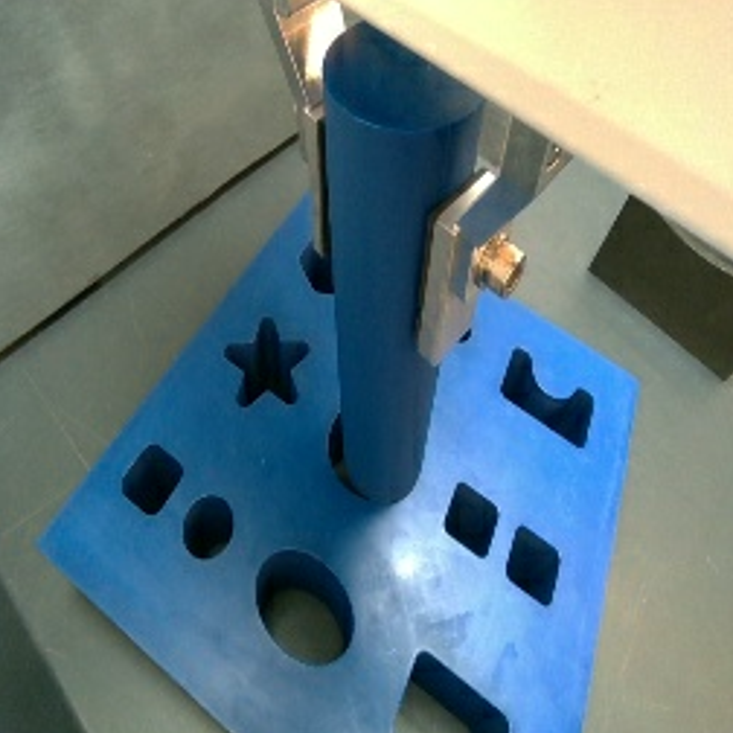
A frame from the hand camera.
I want to know how far the spot at pixel column 15, row 187 is from the camera. Reply in plain English.

27.3 cm or so.

Estimate the true distance between the spot at pixel column 228, row 324 and the spot at pixel column 15, row 187. Reply in plain English.

Looks like 15.4 cm.

The spot at pixel column 123, row 664: less than 10 cm from camera? (yes/no)

no

Is the spot at pixel column 365, row 292 less than 27 cm from the camera? (yes/no)

yes

Let me know whether the spot at pixel column 245, row 615 is farther from the camera than 10 cm. (yes/no)

yes

What depth would a depth sensor at the camera report for the spot at pixel column 586, row 693? Reply in plain English.

Close to 19.3 cm.

Along the viewing direction, how far away is the spot at pixel column 53, row 629? Reply in plain English.

Depth: 21.9 cm.

Find the depth of the spot at pixel column 228, row 324. Reply in plain English.

It's roughly 25.2 cm from the lens.

